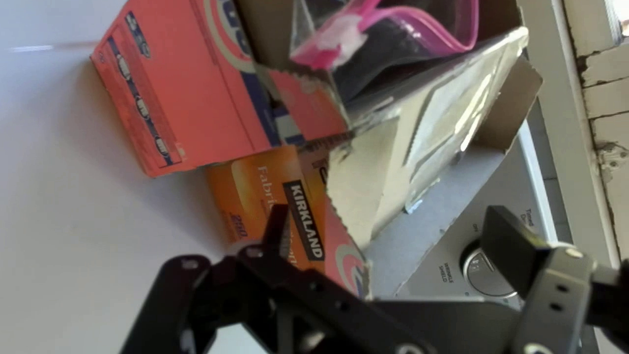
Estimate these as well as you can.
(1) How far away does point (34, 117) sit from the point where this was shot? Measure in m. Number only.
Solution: 0.240
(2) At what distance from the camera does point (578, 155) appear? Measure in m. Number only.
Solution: 0.558
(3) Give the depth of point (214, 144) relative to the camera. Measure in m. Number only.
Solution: 0.200
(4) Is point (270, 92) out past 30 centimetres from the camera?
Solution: No
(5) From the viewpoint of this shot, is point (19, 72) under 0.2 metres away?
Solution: No
